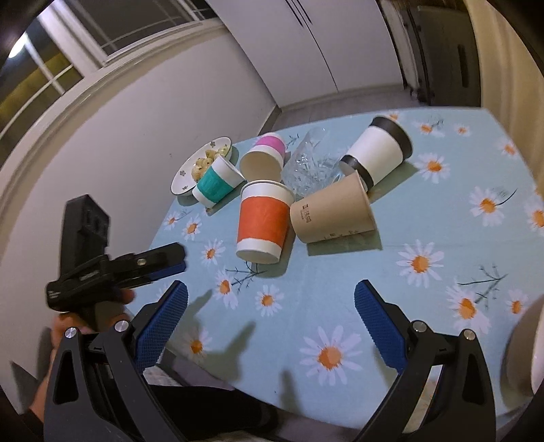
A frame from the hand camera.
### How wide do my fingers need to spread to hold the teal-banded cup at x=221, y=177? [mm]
59 mm or so.

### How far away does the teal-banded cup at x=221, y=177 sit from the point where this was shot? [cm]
Its depth is about 36.7 cm.

